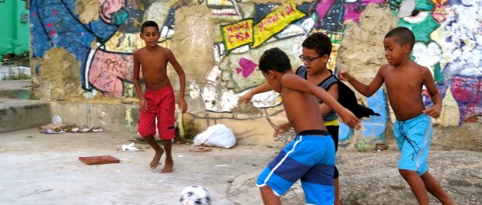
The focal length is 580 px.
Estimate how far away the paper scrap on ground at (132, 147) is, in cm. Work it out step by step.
Opposite edges: (121, 149), (140, 149)
Actual span ≈ 22.3 cm
Span in pixels = 140 − 121 = 19 px
Distance = focal length × actual span ÷ span in pixels = 580 × 22.3 ÷ 19 = 680.7 cm
